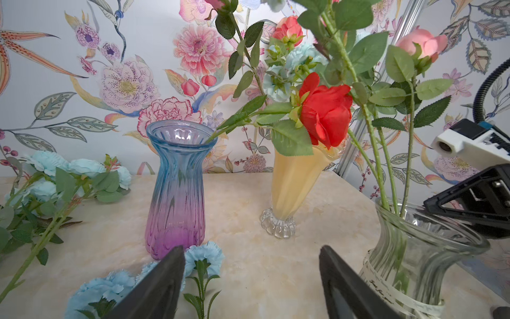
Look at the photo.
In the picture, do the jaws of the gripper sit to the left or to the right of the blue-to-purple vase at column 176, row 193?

right

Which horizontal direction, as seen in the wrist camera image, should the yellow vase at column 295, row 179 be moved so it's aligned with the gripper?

left

